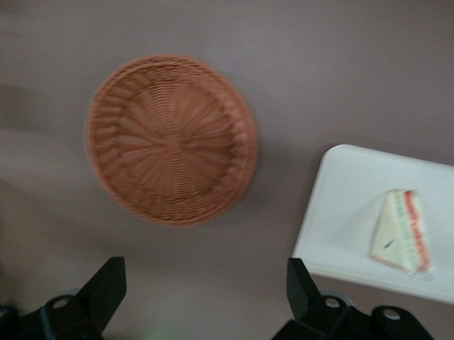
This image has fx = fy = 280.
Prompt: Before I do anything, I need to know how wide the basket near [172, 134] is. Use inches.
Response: 11.3 in

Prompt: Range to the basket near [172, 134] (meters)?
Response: 0.503 m

